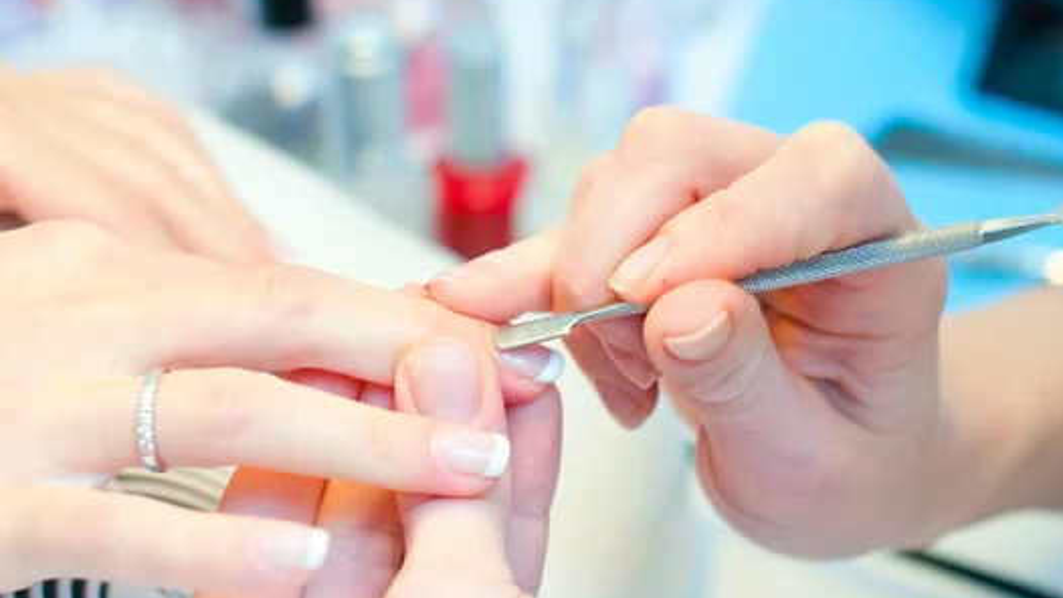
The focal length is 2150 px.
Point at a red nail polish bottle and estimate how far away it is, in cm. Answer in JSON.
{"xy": [477, 152], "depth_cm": 60.9}
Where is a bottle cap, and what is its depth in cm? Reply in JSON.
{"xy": [477, 97], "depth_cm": 60.1}
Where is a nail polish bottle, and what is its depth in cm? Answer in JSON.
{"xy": [283, 53], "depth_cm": 67.3}
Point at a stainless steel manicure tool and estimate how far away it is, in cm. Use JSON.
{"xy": [857, 259], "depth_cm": 42.4}
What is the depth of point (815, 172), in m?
0.432
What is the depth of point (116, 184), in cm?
49.1
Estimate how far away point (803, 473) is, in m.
0.465
